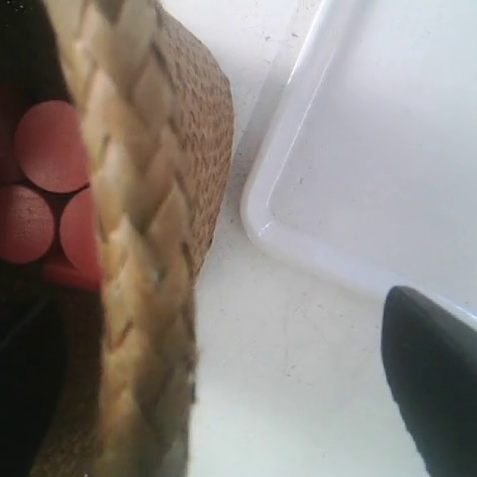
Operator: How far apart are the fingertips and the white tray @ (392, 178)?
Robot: 208 millimetres.
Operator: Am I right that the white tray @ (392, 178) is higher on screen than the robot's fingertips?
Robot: Yes.
